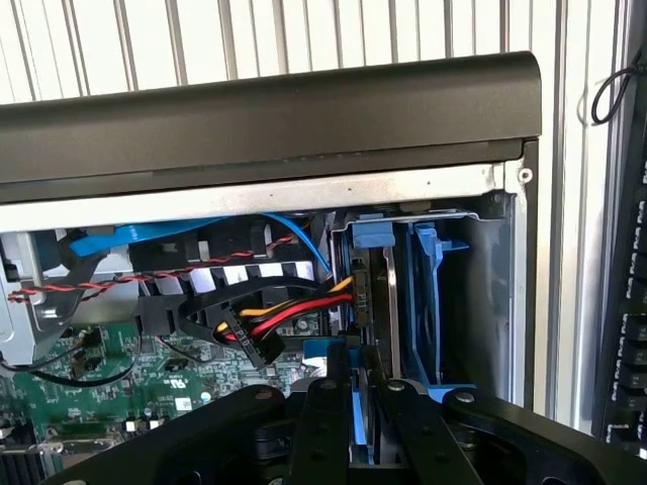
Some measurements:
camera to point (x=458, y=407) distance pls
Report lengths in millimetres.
Looks like 97 mm.
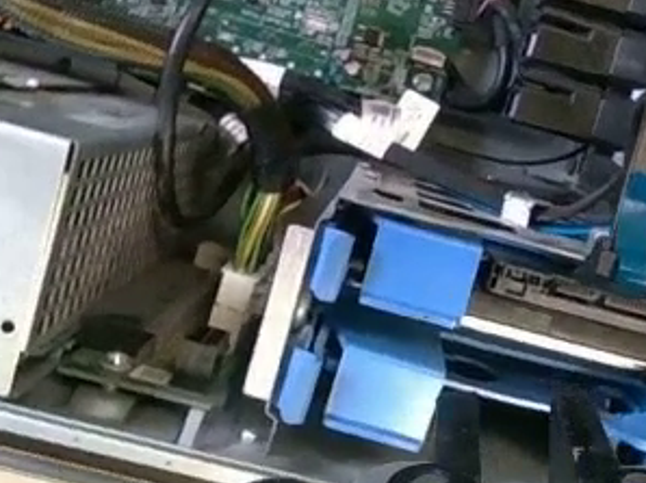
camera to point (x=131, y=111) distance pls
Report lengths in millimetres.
Looks like 301 mm.
